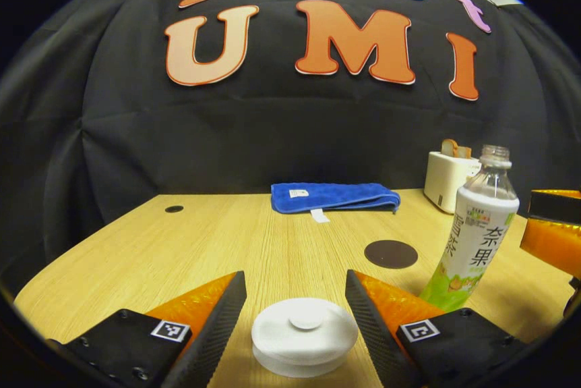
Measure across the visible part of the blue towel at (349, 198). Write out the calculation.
Physical span ~ 36.2 cm
Edge pixels: (271, 198), (399, 198)
Span in pixels = 399 - 271 = 128 px
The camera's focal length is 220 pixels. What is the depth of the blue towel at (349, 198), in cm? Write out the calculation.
Depth = focal length * physical span / span in pixels = 220 * 36.2 / 128 = 62.2 cm
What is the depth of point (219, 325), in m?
0.082
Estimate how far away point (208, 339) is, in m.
0.066
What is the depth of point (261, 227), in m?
0.476
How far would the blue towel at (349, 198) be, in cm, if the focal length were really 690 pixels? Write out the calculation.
Depth = focal length * physical span / span in pixels = 690 * 36.2 / 128 = 195.1 cm
